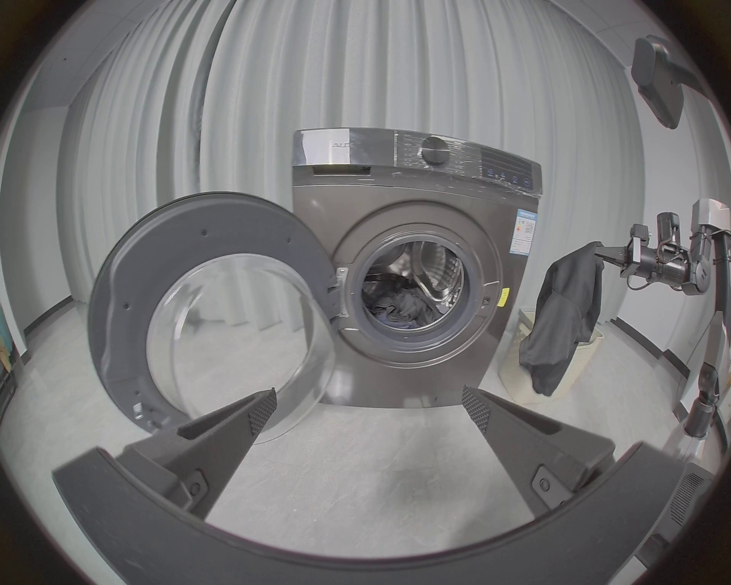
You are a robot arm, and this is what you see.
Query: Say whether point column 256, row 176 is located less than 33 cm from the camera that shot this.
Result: No
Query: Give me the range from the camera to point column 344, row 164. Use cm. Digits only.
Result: 35.6
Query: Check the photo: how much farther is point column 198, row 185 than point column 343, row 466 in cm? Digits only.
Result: 27.9
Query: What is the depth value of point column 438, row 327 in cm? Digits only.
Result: 56.8
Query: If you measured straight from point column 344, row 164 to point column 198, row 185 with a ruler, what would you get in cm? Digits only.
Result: 93.6
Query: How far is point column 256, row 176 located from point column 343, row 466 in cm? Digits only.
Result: 118.7
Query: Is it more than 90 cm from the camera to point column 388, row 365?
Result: No
